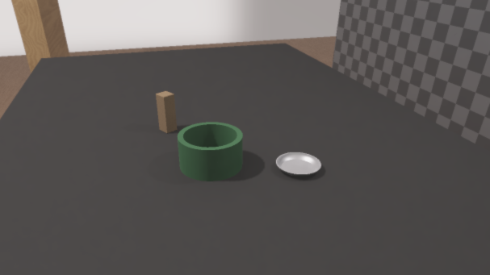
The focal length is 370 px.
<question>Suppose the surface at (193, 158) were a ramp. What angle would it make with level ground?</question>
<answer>about 90°</answer>
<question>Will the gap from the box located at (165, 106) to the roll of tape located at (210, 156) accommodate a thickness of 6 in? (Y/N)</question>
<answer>N</answer>
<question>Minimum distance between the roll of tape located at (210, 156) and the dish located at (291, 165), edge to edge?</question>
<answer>about 2 in</answer>
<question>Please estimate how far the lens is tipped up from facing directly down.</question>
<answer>about 64°</answer>
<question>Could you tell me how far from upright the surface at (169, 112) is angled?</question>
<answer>about 0°</answer>
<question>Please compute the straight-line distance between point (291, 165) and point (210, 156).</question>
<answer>about 5 in</answer>
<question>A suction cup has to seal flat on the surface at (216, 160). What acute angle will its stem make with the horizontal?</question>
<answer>about 0°</answer>
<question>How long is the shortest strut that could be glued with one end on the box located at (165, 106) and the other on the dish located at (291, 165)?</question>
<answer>about 8 in</answer>
